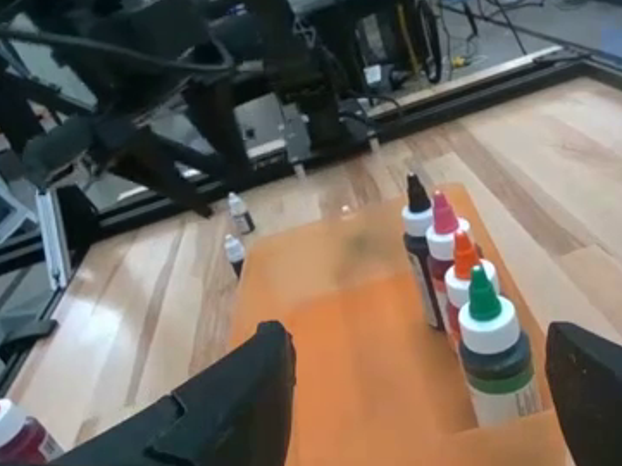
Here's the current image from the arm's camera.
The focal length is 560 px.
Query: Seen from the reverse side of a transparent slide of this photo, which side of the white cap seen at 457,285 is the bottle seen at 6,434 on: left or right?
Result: right
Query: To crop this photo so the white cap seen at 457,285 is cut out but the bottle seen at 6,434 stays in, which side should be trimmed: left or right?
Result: right
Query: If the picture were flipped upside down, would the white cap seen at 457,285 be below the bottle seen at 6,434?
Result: yes
